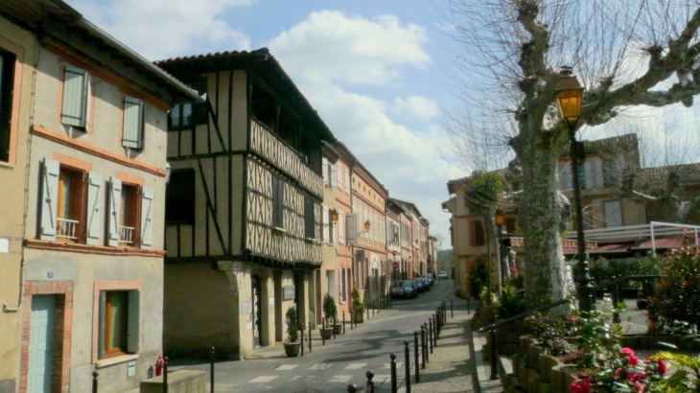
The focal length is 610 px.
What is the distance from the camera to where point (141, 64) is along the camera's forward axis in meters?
13.5

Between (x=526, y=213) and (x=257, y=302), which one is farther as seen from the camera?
(x=257, y=302)

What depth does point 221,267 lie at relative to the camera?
58.1 feet

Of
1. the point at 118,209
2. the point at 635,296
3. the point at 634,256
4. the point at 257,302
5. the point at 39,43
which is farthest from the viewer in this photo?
the point at 634,256

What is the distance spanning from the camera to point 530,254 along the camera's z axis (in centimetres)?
1138

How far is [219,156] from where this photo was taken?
18125 millimetres

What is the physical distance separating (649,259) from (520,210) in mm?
12098

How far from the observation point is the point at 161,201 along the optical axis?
15133mm

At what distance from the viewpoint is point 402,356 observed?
53.3 ft

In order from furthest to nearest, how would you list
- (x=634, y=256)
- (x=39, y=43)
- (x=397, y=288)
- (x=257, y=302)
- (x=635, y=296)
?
(x=397, y=288) → (x=634, y=256) → (x=635, y=296) → (x=257, y=302) → (x=39, y=43)

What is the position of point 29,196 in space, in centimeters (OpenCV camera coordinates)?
(-553, 1, 1055)

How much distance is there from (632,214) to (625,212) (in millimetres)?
442

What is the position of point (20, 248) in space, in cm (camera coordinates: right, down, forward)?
(-554, 88, 1030)

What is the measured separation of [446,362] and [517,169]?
509cm

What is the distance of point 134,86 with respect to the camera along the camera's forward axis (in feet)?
45.5

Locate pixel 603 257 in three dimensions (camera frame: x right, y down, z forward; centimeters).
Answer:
(1375, 330, 3319)

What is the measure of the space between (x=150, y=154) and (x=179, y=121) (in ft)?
14.3

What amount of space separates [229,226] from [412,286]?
105 feet

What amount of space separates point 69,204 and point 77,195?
0.24 metres

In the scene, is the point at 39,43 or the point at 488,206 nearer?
the point at 39,43

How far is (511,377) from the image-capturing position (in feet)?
28.2

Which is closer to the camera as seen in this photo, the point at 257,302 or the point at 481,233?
the point at 257,302

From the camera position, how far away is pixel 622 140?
30047 mm
